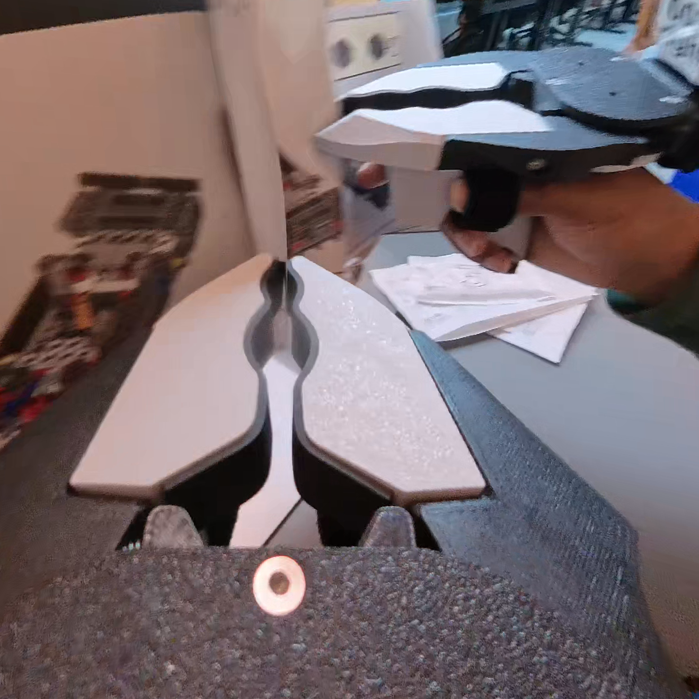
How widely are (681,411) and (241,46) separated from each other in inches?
18.27

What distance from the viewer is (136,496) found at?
0.202ft

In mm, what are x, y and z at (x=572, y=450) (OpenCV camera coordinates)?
(169, 74, 382)

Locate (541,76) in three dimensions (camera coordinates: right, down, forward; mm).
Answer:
(84, -124, 191)

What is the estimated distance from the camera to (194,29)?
0.378ft

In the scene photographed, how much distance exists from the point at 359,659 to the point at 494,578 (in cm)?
1.9

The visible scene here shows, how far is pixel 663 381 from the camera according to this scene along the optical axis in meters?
0.447

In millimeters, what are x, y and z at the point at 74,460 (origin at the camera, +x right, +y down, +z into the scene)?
(-43, 17, 63)

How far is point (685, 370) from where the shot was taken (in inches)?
18.13

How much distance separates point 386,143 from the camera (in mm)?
174

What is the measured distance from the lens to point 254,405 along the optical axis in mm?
77

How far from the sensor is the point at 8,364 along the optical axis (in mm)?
112

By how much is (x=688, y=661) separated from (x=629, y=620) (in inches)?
12.35

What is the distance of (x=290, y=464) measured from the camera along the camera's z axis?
333 millimetres

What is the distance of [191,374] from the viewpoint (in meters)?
0.080

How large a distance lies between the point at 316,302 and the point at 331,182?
121 mm
